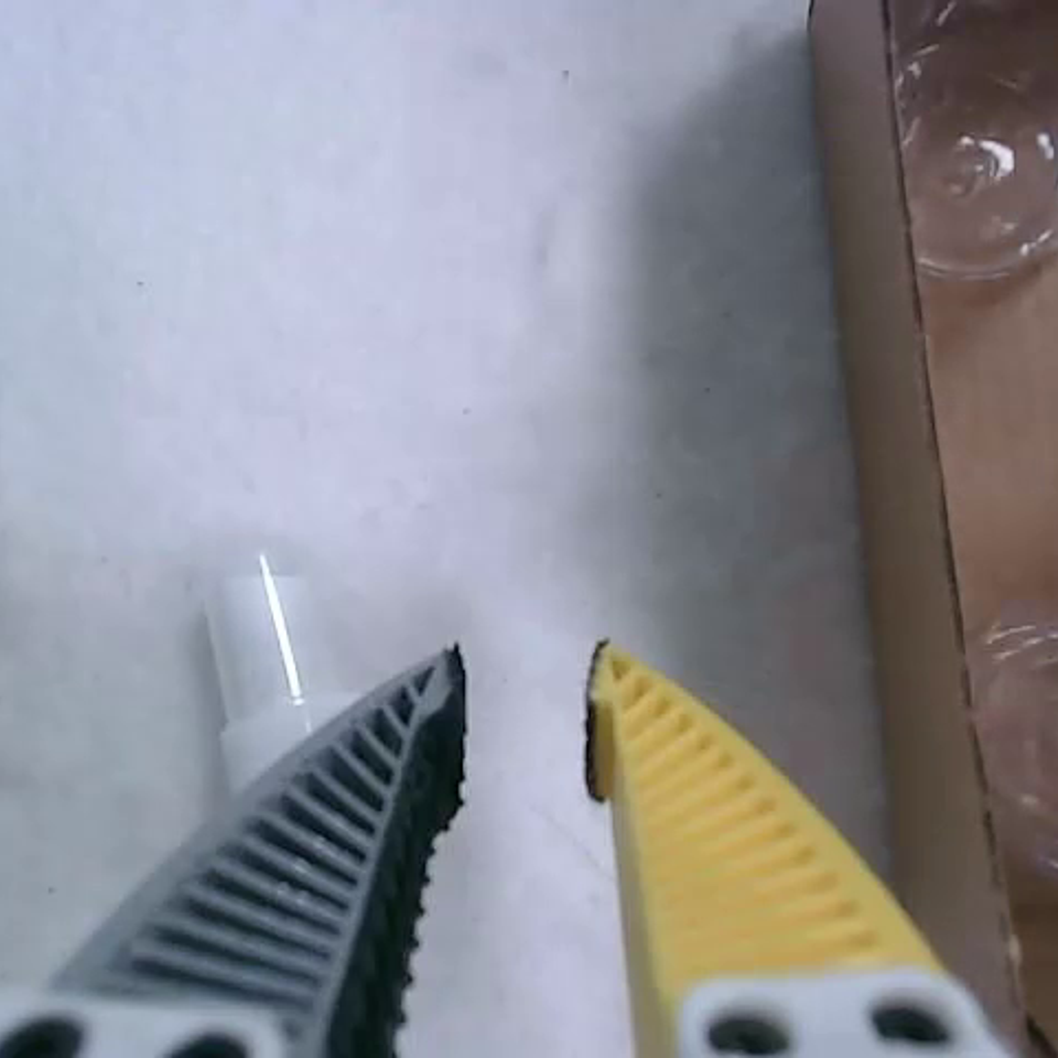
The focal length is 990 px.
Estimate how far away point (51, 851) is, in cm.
16.4
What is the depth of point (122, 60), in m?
0.19
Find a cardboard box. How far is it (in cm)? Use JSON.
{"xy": [873, 441], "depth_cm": 14.5}
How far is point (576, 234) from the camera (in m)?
0.17
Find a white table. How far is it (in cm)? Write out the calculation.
Location: (278, 221)
Opposite edges: (1, 528), (854, 528)
Size in the image = 854 - 1 = 853 px
Real size ≈ 14.6 cm
Depth = focal length · real size / size in the image = 990 · 14.6 / 853 = 16.9 cm
